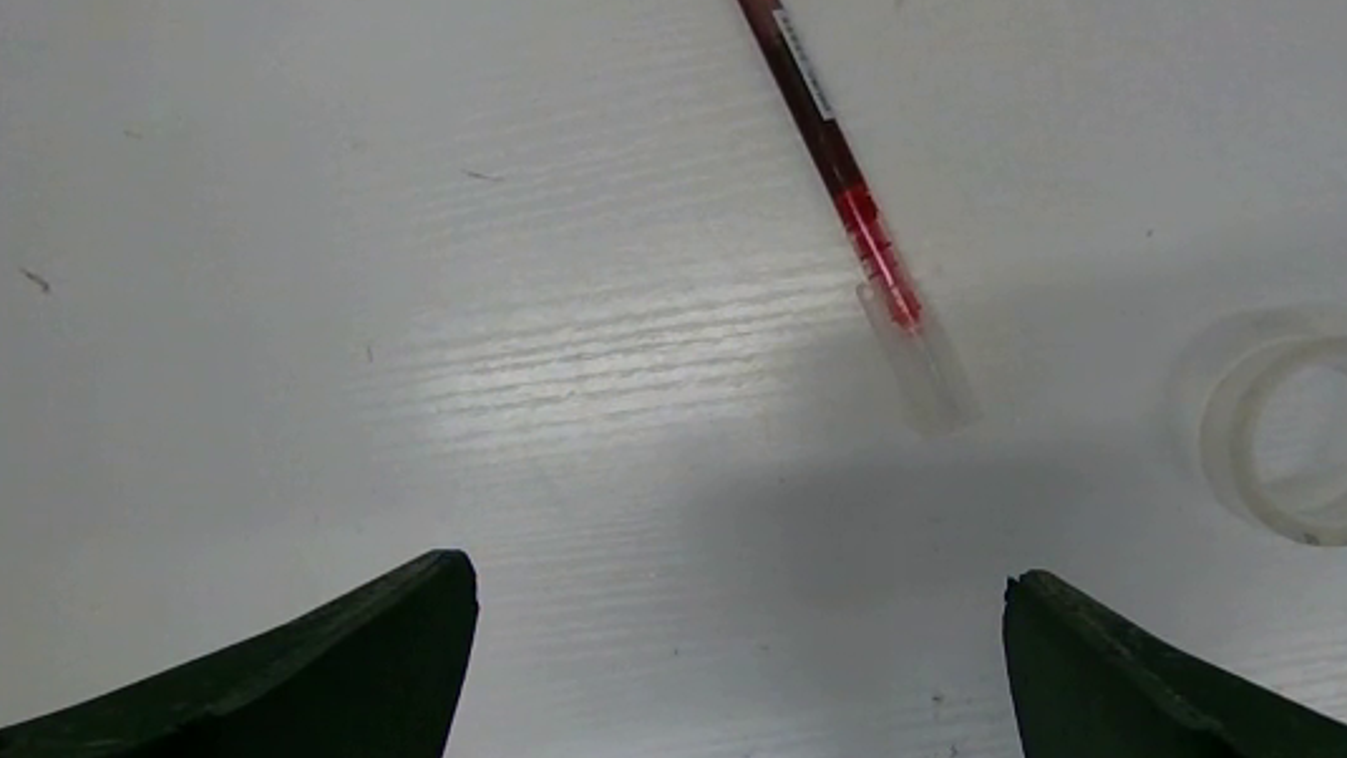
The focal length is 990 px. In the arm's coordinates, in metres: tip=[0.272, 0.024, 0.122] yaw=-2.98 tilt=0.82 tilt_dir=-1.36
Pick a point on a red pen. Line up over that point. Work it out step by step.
Red pen: pixel (817, 122)
Going straight down, the gripper lands at: (772, 507)
Error right in the image ≈ 0.011 m
Error up in the image ≈ 0.098 m
Image right, in the arm's axes = (cos(yaw), sin(yaw)) = (cos(-2.98), sin(-2.98)) = (-0.987, -0.161)
Image up, in the arm's axes = (-sin(yaw), cos(yaw)) = (0.161, -0.987)
Move = error right * image right + error up * image up = 0.011 * (-0.987, -0.161) + 0.098 * (0.161, -0.987) = (0.005, -0.098) m
New position = tip + move = (0.272, 0.024) + (0.005, -0.098) = (0.277, -0.074) m
Distance to move = sqrt(0.005^2 + (-0.098)^2) = 0.098 m
Already lined up (within 0.02 m)? 0.098 >= 0.02, so no
